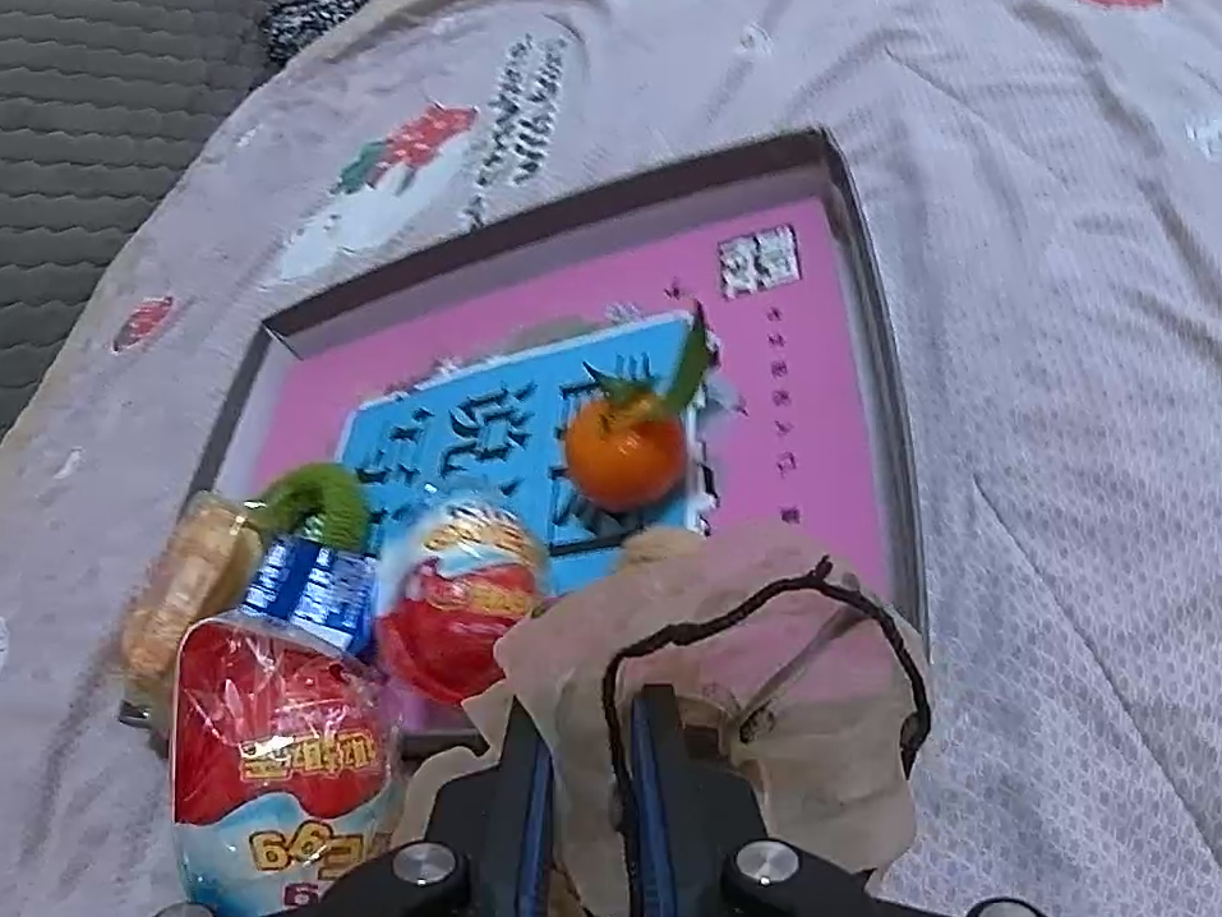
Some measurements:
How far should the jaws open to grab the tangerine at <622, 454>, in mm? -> 39 millimetres
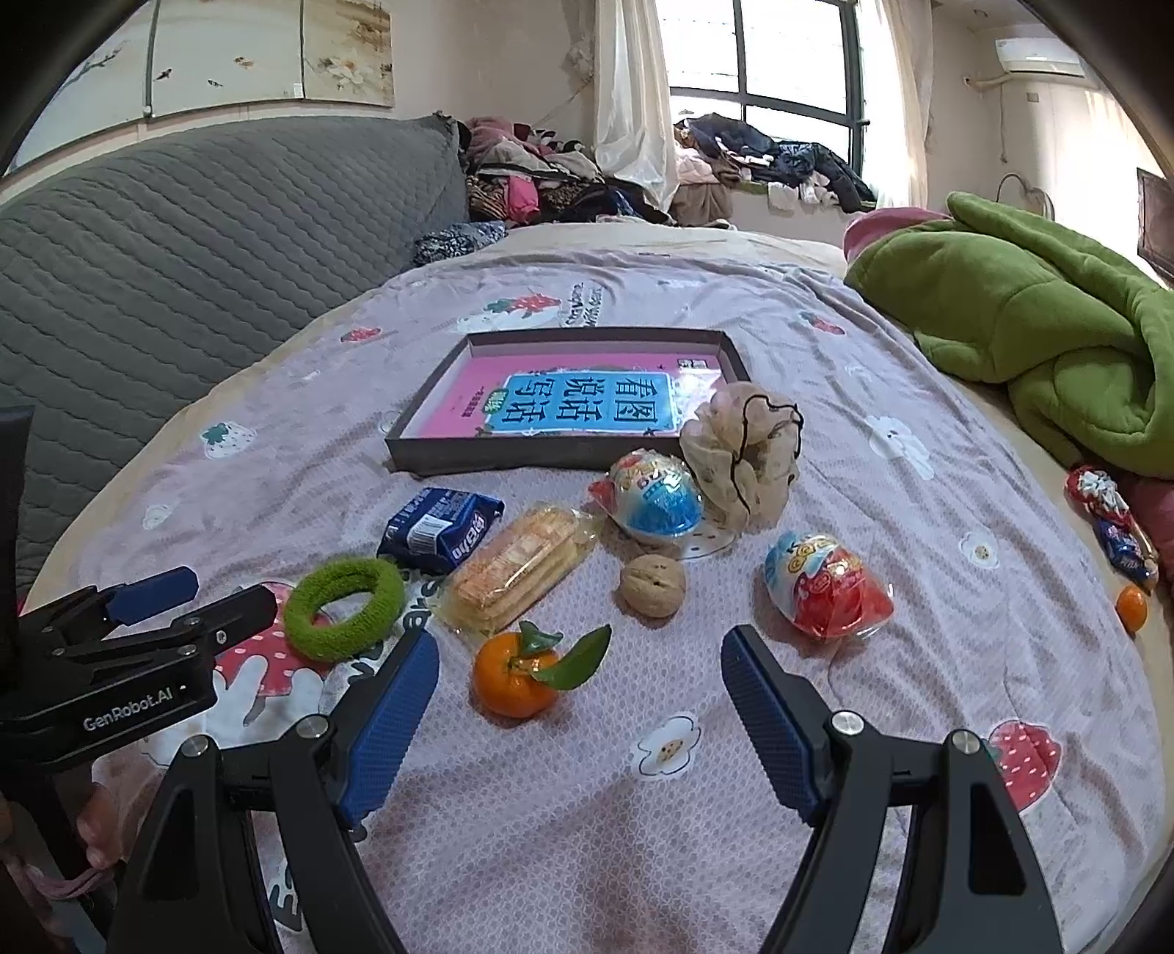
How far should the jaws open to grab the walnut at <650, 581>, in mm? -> 34 millimetres
